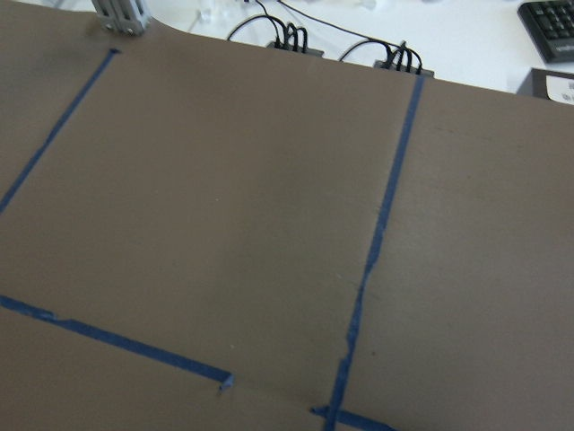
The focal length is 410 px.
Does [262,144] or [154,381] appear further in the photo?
[262,144]

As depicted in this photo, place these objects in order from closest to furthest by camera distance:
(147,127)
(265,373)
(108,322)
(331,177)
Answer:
1. (265,373)
2. (108,322)
3. (331,177)
4. (147,127)

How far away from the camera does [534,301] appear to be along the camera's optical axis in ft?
1.244

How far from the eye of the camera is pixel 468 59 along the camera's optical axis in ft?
2.142

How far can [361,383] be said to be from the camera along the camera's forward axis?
351mm

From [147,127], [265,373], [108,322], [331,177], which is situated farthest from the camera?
[147,127]

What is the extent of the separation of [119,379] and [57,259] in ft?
0.464

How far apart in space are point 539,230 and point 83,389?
45.0cm

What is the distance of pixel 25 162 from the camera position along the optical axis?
1.553 ft

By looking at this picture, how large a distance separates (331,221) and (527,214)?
0.199m

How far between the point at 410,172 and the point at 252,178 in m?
0.171

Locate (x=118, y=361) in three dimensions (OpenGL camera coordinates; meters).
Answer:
(-0.150, -0.130, -0.367)

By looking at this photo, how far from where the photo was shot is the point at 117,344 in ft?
1.227

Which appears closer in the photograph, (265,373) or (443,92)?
(265,373)

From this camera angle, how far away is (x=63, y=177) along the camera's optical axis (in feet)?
1.514

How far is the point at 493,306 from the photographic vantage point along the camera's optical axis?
37.8cm

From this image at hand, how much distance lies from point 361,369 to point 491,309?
0.432ft

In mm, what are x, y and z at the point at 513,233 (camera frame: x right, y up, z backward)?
(223, -20, -411)

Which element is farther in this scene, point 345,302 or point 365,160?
point 365,160

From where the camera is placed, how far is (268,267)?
1.324 ft

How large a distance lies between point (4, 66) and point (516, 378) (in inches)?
27.13

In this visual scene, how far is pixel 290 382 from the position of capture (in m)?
0.354

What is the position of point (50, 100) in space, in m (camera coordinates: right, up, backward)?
(-0.297, 0.142, -0.517)
